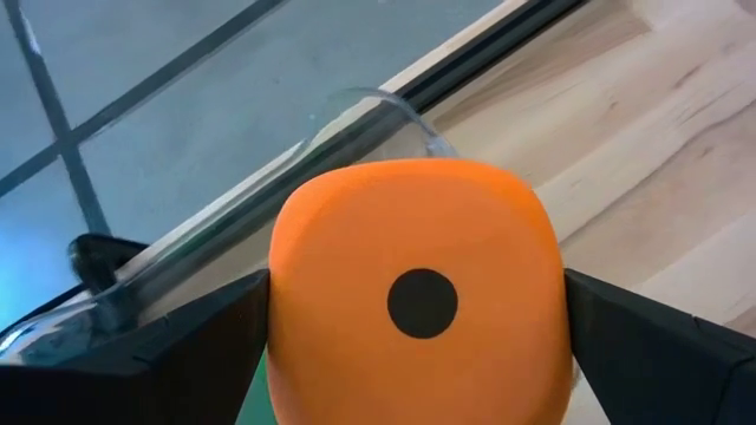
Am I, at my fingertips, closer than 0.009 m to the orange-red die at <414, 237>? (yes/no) no
